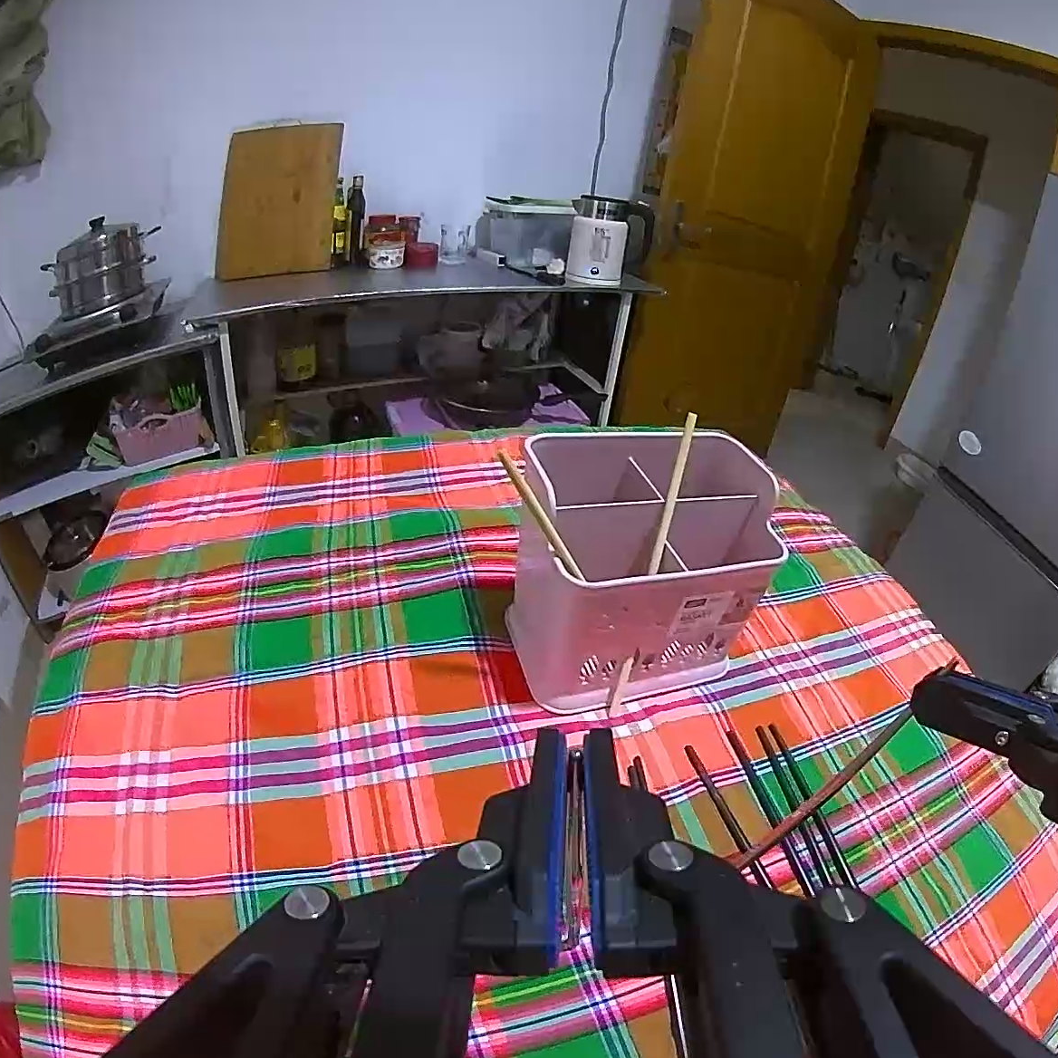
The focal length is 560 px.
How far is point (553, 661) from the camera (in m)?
0.322
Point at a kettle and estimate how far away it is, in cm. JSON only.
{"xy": [601, 218], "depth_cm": 114.3}
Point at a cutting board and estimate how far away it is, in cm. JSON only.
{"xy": [274, 223], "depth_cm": 104.7}
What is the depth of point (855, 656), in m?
0.418
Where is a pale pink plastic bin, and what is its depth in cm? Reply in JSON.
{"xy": [601, 485], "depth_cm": 34.7}
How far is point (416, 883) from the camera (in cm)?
7.1
